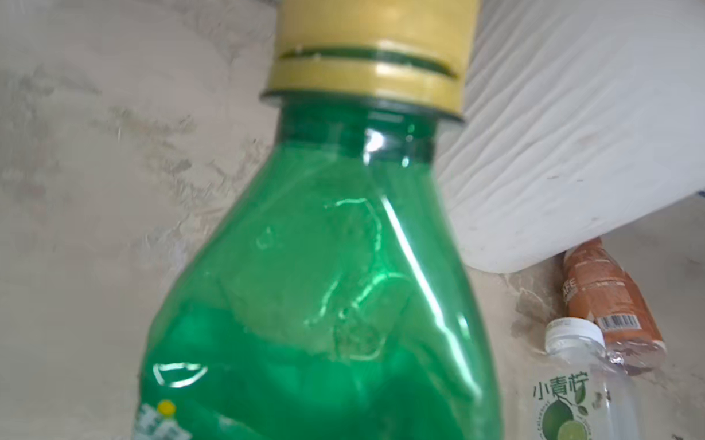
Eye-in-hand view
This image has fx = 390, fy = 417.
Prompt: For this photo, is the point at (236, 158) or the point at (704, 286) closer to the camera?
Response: the point at (236, 158)

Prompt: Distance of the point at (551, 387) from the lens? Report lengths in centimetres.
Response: approx. 33.4 cm

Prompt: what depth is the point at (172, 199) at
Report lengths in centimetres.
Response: approx. 28.2 cm

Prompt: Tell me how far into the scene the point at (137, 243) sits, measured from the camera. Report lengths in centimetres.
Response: approx. 25.2 cm

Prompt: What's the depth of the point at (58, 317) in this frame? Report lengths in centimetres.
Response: approx. 20.6 cm

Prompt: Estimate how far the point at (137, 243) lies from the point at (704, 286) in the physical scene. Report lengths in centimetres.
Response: approx. 69.8 cm

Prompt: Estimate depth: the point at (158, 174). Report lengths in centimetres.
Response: approx. 28.7 cm

